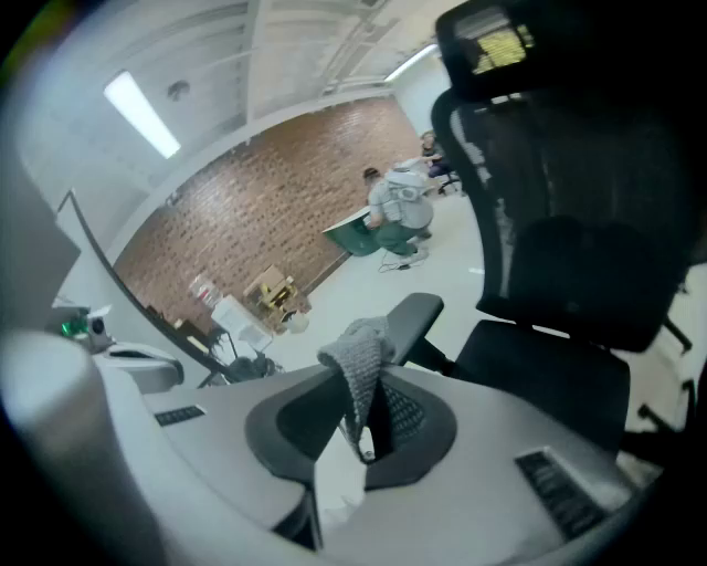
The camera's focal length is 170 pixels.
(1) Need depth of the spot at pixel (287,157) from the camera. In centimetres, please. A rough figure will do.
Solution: I'd estimate 218 centimetres.
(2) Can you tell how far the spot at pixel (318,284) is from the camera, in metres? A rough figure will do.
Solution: That's 2.68 metres.
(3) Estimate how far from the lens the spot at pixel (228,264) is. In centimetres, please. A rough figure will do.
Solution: The depth is 203 centimetres.
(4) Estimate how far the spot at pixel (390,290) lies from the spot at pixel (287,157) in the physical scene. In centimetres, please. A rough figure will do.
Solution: Around 256 centimetres, point to point.
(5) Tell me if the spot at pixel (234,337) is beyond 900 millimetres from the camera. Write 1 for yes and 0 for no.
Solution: 1
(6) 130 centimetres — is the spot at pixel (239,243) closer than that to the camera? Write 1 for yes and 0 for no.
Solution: 0
